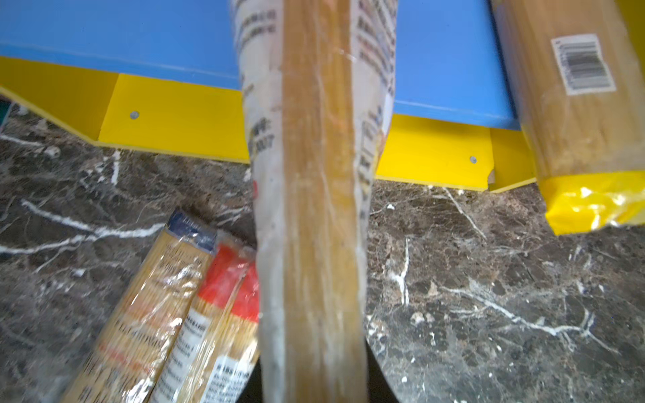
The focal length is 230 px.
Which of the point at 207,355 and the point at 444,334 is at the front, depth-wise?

The point at 207,355

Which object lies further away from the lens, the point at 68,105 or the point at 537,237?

The point at 537,237

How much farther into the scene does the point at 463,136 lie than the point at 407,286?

5 cm

